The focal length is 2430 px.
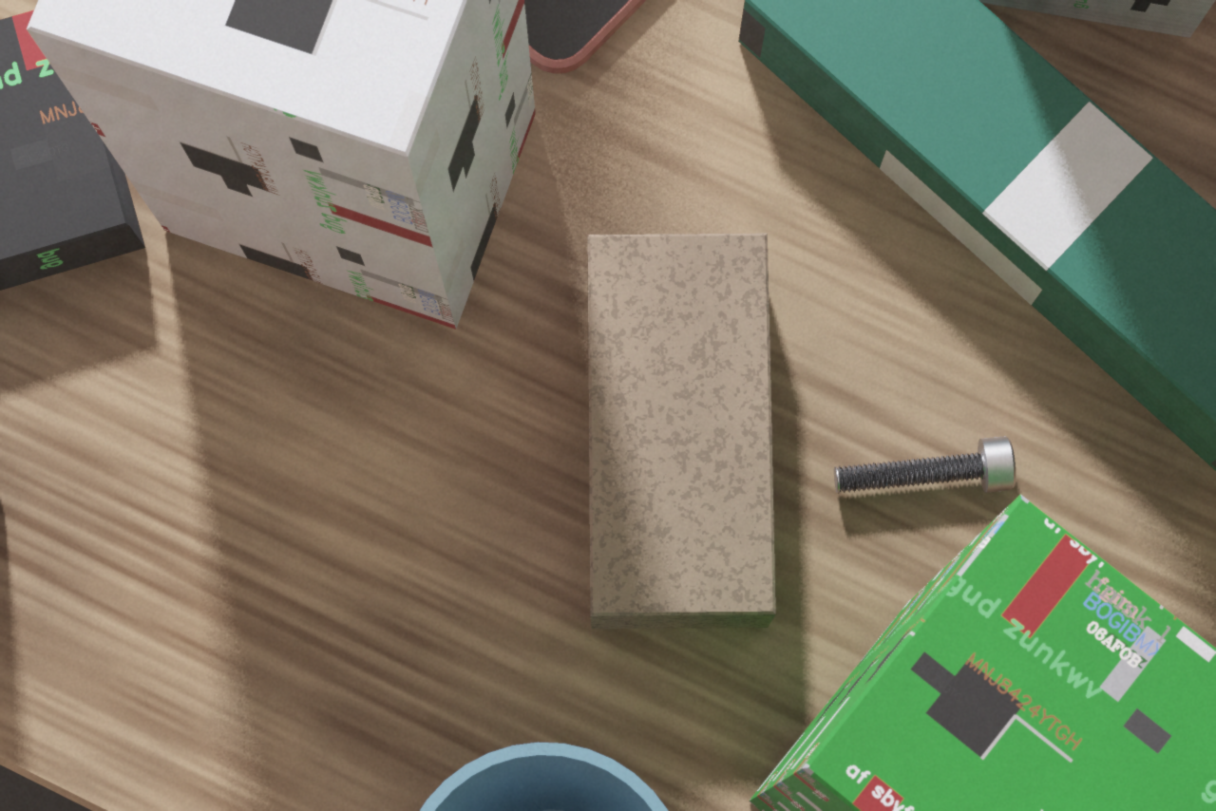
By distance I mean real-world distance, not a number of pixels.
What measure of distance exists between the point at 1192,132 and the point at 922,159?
0.09 metres

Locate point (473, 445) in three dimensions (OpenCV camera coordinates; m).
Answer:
(-0.038, 0.011, 0.688)

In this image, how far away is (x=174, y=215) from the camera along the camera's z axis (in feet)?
2.21

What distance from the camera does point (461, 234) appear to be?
2.109 ft

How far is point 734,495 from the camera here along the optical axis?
65.0cm

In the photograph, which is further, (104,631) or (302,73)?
(104,631)

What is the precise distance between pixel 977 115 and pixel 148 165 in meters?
0.23

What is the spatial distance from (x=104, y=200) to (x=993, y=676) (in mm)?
311

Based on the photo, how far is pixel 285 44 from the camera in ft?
1.75

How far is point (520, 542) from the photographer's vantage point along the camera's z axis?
68.3cm

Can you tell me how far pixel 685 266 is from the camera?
26.06 inches

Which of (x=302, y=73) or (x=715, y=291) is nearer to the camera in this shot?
(x=302, y=73)

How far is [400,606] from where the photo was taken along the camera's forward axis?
679 millimetres

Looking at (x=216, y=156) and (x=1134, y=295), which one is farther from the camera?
(x=1134, y=295)

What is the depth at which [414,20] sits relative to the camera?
53.5 cm

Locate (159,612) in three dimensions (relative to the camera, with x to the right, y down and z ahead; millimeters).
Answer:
(-125, 58, 679)

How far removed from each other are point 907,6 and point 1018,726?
0.861ft
